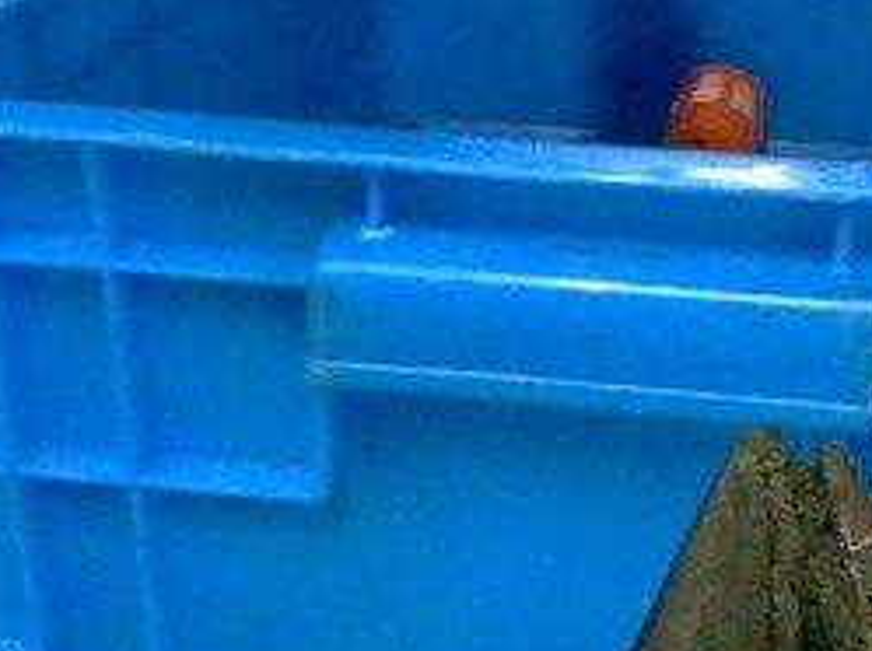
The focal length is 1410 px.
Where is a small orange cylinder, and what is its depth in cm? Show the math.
Position in the image: (719, 103)
Edge pixels: (672, 103), (760, 111)
Size in pixels = sqrt((760 - 672)^2 + (111 - 103)^2) = 88 px
Real size ≈ 4.0 cm
Distance from the camera = focal length * real size / size in pixels = 1410 * 4.0 / 88 = 64.1 cm
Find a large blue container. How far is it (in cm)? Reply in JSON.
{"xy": [330, 348], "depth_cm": 25.7}
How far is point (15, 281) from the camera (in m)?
0.277
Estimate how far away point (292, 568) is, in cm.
30.1
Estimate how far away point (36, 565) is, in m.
0.301
